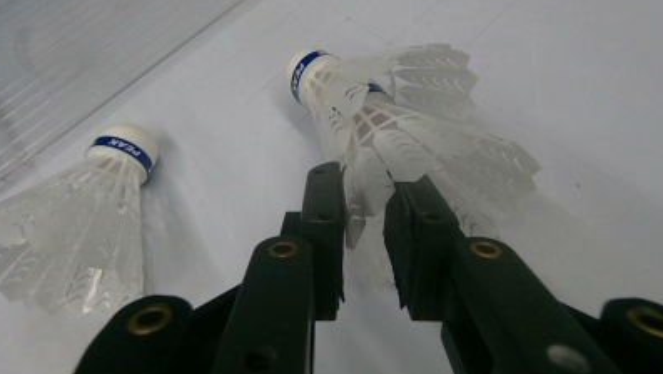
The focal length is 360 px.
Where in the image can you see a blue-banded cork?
(376,97)

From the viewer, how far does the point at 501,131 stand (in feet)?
0.50

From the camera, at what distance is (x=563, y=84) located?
15.8 centimetres

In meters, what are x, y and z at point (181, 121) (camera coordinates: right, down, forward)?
(-0.077, -0.034, 0.186)

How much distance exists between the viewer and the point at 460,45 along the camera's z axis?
0.18 metres

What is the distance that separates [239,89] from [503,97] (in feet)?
0.42

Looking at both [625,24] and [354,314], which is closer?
[354,314]

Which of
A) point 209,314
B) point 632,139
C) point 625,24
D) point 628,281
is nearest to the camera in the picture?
point 209,314

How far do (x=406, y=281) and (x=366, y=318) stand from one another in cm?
5.8

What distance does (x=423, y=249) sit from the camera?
0.251 feet

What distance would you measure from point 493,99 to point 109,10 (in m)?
0.24

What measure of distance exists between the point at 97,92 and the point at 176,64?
47 millimetres

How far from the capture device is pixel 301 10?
0.20 meters

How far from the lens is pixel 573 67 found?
0.16m

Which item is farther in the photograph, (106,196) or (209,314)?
(106,196)

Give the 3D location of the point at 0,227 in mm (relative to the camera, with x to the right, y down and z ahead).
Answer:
(-97, 12, 107)

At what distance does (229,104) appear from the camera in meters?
0.18

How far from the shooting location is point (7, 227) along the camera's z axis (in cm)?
10.8
